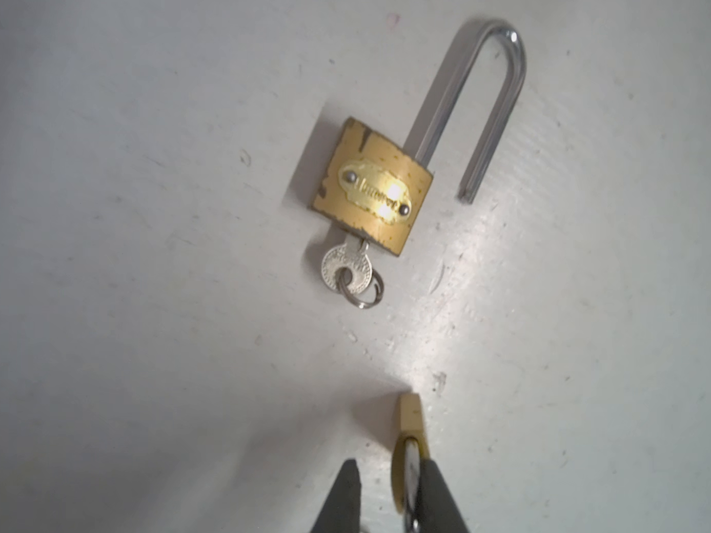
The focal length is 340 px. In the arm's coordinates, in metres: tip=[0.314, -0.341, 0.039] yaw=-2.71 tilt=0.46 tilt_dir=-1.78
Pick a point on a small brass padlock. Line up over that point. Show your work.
Small brass padlock: at (407, 424)
Spot straight below the gripper: (362, 436)
Gap right in the picture ≈ 0.010 m
Gap up in the picture ≈ 0.010 m
Picture right, in the arm's axes = (cos(yaw), sin(yaw)) = (cos(-2.71), sin(-2.71)) = (-0.908, -0.418)
Picture up, in the arm's axes = (-sin(yaw), cos(yaw)) = (0.418, -0.908)
Move = gap right × picture right + gap up × picture up = 0.010 × (-0.908, -0.418) + 0.010 × (0.418, -0.908) = (-0.005, -0.013) m
New position = tip + move = (0.314, -0.341) + (-0.005, -0.013) = (0.309, -0.354) m
Length of the move = √((-0.005)² + (-0.013)²) = 0.014 m
Lined up already (within 0.02 m)? 0.014 < 0.02, so yes
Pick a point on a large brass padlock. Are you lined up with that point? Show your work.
Large brass padlock: at (372, 187)
Spot straight below the gripper: (362, 436)
Gap right in the picture ≈ 0.001 m
Gap up in the picture ≈ 0.074 m
Picture right, in the arm's axes = (cos(yaw), sin(yaw)) = (cos(-2.71), sin(-2.71)) = (-0.908, -0.418)
Picture up, in the arm's axes = (-sin(yaw), cos(yaw)) = (0.418, -0.908)
Move = gap right × picture right + gap up × picture up = 0.001 × (-0.908, -0.418) + 0.074 × (0.418, -0.908) = (0.030, -0.068) m
New position = tip + move = (0.314, -0.341) + (0.030, -0.068) = (0.344, -0.409) m
Length of the move = √(0.030² + (-0.068)²) = 0.074 m
Lined up (within 0.02 m)? 0.074 ≥ 0.02, so no
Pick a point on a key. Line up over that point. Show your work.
Key: at (345, 261)
Spot straight below the gripper: (362, 436)
Gap right in the picture ≈ -0.004 m
Gap up in the picture ≈ 0.055 m
Picture right, in the arm's axes = (cos(yaw), sin(yaw)) = (cos(-2.71), sin(-2.71)) = (-0.908, -0.418)
Picture up, in the arm's axes = (-sin(yaw), cos(yaw)) = (0.418, -0.908)
Move = gap right × picture right + gap up × picture up = -0.004 × (-0.908, -0.418) + 0.055 × (0.418, -0.908) = (0.027, -0.048) m
New position = tip + move = (0.314, -0.341) + (0.027, -0.048) = (0.341, -0.389) m
Length of the move = √(0.027² + (-0.048)²) = 0.055 m
Lined up already (within 0.02 m)? 0.055 ≥ 0.02, so no
